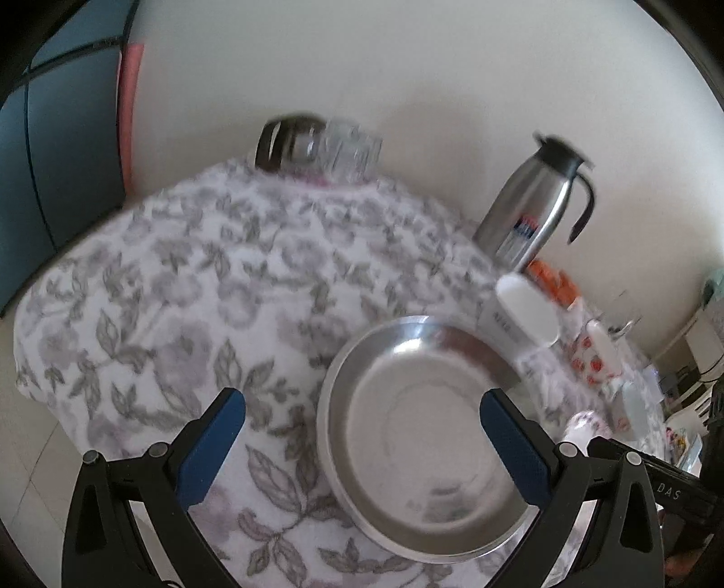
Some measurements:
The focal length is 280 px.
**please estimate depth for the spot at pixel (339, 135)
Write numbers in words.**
Forty-three centimetres.

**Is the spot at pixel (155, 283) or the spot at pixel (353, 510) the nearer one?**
The spot at pixel (353, 510).

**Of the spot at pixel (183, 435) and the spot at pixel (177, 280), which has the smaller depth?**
The spot at pixel (183, 435).

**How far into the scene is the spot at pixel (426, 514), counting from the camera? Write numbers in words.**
Eighteen centimetres.

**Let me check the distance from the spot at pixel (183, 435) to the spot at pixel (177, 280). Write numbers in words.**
Twenty-five centimetres.

